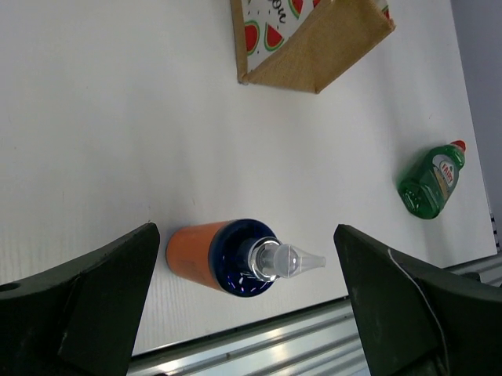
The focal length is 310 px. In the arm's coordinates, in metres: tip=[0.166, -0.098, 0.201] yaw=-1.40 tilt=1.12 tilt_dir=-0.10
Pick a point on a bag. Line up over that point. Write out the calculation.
Bag: at (339, 31)
Where the gripper would land: (157, 238)
Gap right in the picture ~ 0.160 m
Gap up in the picture ~ 0.231 m
Picture right, in the arm's axes = (cos(yaw), sin(yaw)) = (cos(-1.40), sin(-1.40)) = (0.170, -0.985)
Picture up, in the arm's axes = (-sin(yaw), cos(yaw)) = (0.985, 0.170)
Move = gap right * picture right + gap up * picture up = 0.160 * (0.170, -0.985) + 0.231 * (0.985, 0.170) = (0.255, -0.118) m
Target = tip + move = (0.166, -0.098) + (0.255, -0.118) = (0.421, -0.216) m
Distance to move = sqrt(0.255**2 + (-0.118)**2) = 0.281 m
Lined up already (within 0.02 m)? 0.281 >= 0.02, so no
